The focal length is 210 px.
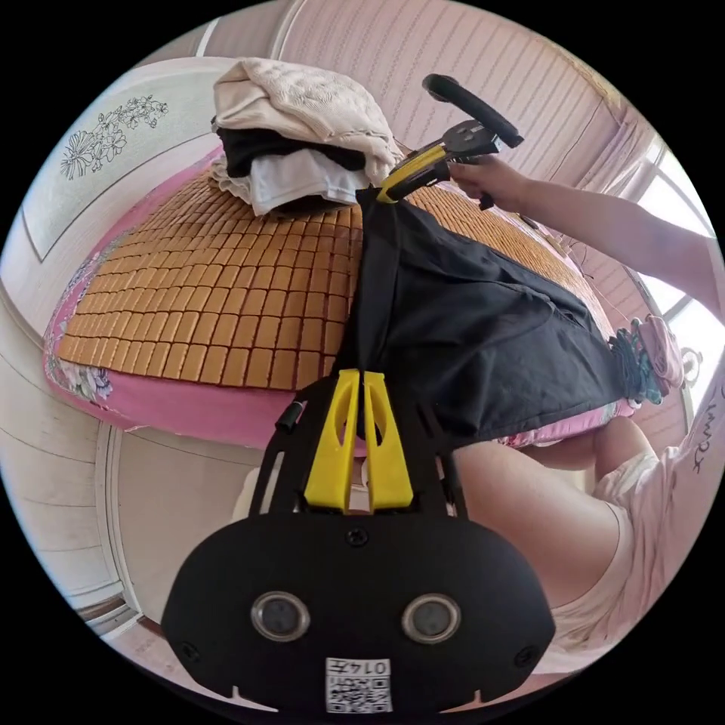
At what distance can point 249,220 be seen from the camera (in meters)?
0.278

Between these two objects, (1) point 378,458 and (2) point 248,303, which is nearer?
(1) point 378,458

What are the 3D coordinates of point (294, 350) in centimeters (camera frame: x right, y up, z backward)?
(-7.0, 1.9, -20.7)

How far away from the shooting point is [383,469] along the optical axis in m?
0.069

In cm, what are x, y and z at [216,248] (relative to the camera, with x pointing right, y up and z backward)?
(-22.2, 18.0, -24.0)

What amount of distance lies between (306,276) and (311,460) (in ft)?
0.788

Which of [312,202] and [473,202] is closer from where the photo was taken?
[312,202]

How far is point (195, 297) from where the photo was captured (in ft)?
0.659

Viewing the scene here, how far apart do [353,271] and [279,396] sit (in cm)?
19.1

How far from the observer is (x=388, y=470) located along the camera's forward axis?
6.9 cm

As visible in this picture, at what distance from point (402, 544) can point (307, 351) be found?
0.625ft

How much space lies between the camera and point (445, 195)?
1.964ft

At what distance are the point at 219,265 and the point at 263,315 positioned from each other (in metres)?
0.118

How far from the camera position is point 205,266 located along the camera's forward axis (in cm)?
22.2

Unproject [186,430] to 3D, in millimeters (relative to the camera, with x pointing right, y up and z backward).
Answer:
(-201, -69, -184)

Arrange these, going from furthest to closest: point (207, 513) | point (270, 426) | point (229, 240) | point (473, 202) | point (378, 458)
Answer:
1. point (473, 202)
2. point (207, 513)
3. point (229, 240)
4. point (270, 426)
5. point (378, 458)

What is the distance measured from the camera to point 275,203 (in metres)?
0.229

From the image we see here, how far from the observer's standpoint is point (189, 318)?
0.189m

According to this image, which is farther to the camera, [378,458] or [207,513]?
[207,513]

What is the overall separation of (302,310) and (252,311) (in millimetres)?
57

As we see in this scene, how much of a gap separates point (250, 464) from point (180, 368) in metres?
0.541

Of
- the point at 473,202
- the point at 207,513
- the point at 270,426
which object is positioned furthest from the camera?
the point at 473,202

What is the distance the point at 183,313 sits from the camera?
0.192 m
